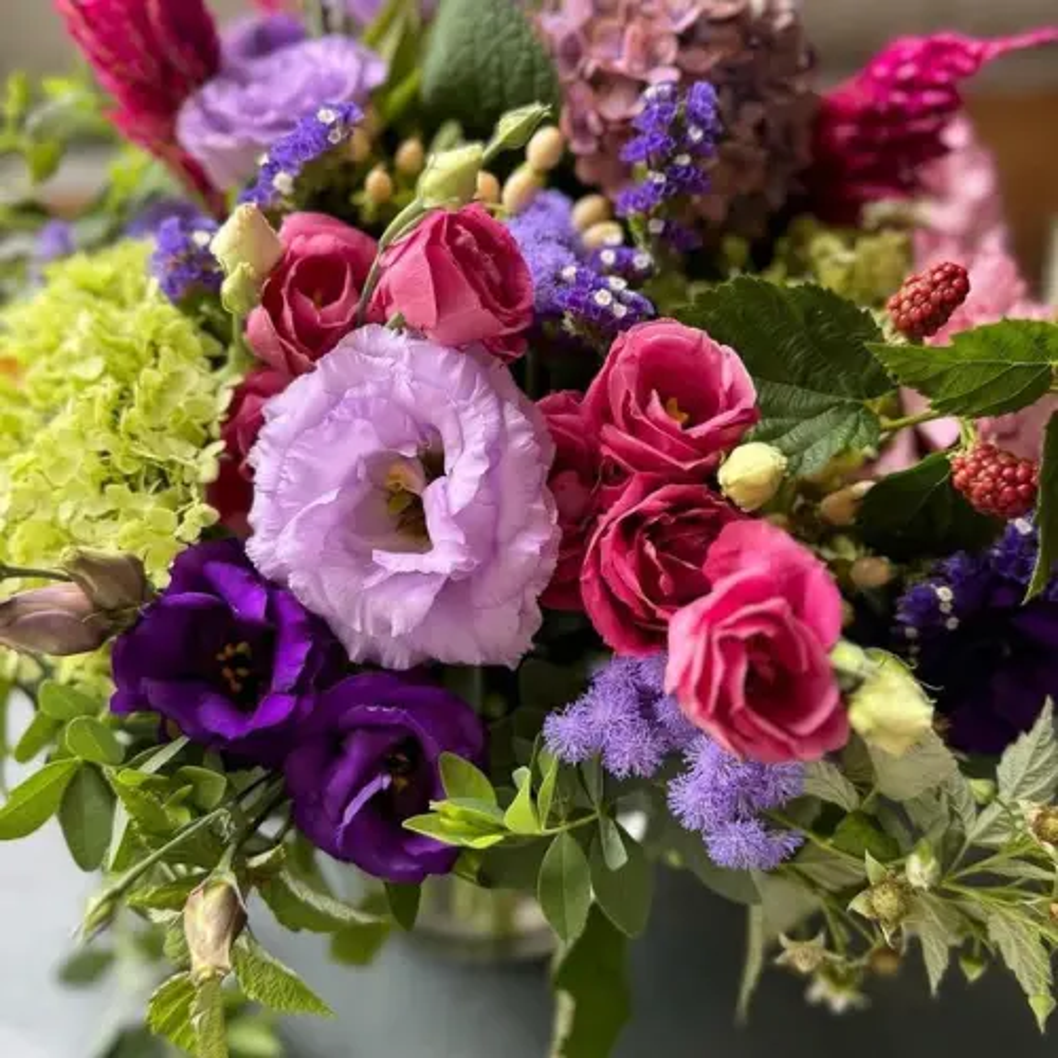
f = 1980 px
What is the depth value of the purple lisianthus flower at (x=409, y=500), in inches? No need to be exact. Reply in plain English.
As far as I can tell, the purple lisianthus flower at (x=409, y=500) is 18 inches from the camera.
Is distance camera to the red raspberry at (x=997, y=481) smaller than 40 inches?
Yes.
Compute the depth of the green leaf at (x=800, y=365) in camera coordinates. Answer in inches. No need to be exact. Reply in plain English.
The distance between the lens and the green leaf at (x=800, y=365) is 18 inches.
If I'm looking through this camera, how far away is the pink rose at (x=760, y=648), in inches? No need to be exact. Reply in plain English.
From where the picture was taken, the pink rose at (x=760, y=648) is about 15 inches away.
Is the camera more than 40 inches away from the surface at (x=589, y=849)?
No.
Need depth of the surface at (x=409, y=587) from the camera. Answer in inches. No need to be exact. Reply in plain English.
From the viewpoint of this photo, the surface at (x=409, y=587) is 16 inches away.
